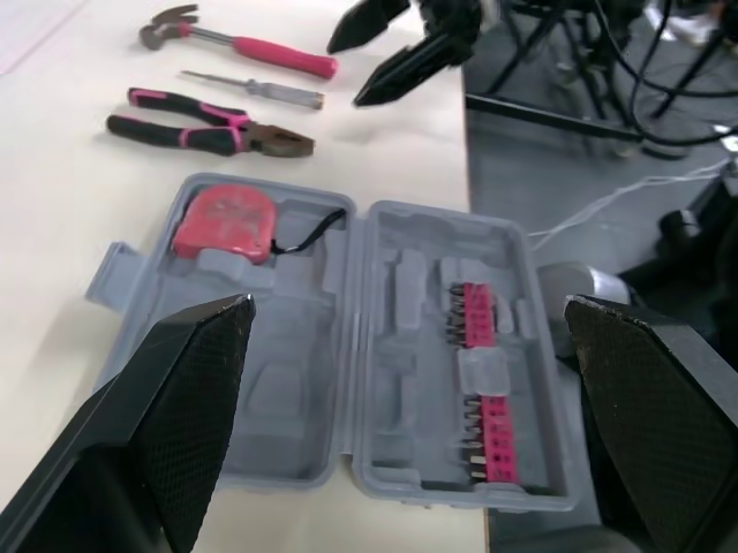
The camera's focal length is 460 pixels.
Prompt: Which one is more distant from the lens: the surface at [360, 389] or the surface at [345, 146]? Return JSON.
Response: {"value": "surface at [345, 146]"}

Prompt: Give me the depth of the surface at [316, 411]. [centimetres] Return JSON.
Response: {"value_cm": 23.9}

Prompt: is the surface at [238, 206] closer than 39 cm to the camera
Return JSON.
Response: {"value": true}

